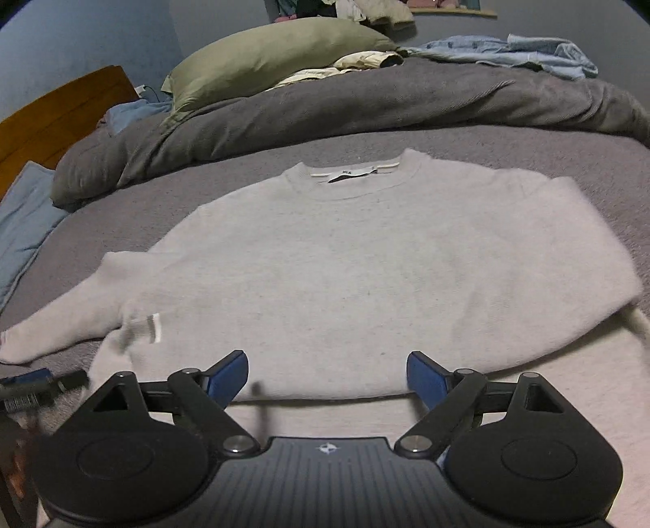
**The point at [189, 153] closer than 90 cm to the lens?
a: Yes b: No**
a

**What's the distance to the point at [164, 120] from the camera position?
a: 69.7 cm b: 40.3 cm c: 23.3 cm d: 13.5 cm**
a

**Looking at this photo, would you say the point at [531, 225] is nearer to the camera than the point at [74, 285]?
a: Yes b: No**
a

